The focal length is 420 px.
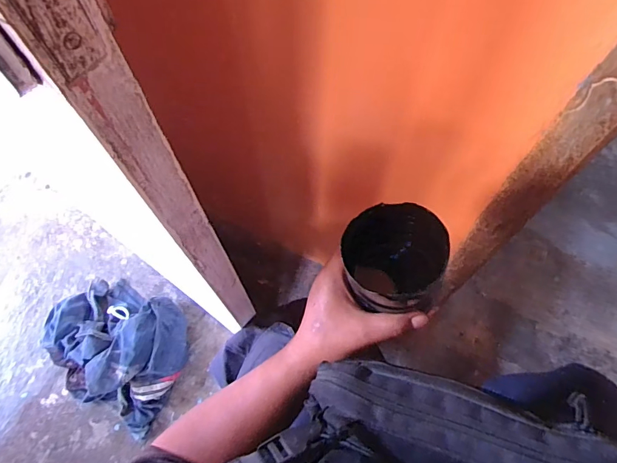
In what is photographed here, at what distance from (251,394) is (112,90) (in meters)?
0.31

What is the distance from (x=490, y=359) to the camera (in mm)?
927

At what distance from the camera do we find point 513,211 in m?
0.52

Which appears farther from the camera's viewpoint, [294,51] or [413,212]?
[294,51]

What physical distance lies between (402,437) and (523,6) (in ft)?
1.14

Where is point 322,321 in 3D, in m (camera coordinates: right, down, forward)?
(0.013, 0.085, 0.396)

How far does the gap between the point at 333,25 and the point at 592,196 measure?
97.8cm

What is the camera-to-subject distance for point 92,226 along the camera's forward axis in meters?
1.04

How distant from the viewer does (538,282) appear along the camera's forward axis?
38.67 inches

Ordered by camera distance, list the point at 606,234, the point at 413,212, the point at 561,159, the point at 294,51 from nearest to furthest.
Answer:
1. the point at 413,212
2. the point at 561,159
3. the point at 294,51
4. the point at 606,234

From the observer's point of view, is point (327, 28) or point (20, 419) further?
point (20, 419)

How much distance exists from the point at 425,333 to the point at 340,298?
629mm

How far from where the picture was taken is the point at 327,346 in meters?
0.39

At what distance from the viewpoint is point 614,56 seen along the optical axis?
0.32 m

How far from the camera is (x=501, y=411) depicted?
1.031 ft

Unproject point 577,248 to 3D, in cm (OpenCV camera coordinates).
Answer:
(65.9, 4.1, 103.1)

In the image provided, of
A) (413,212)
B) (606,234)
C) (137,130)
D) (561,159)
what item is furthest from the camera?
(606,234)

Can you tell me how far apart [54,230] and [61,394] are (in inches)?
15.56

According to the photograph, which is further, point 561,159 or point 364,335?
point 561,159

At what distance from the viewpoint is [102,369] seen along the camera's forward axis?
829 mm

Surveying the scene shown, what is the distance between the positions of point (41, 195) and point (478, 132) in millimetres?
1066

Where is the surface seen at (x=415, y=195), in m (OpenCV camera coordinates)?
(0.153, -0.051, 0.604)

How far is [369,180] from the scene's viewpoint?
0.63 meters
